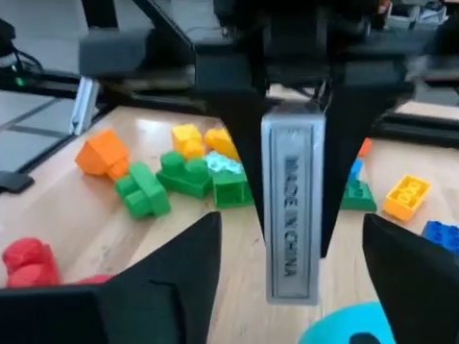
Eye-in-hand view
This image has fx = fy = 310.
Question: Is it an upward or downward move in the gripper's image to point at the blue brick located at x=442, y=233? Return JSON.
Answer: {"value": "down"}

Question: how far forward must the claw go to be level with the blue brick located at x=442, y=233
(in mm) Return JSON.
Answer: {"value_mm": 167}

Question: Please say distance from gripper finger tip until the orange brick located at x=103, y=156. (in mm) Return JSON.
Answer: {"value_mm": 306}

Question: In which direction and by how much should the end effector translate sideways to align with the blue brick located at x=442, y=233? (in mm) Return JSON. Count right as positive.
Answer: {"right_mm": 163}

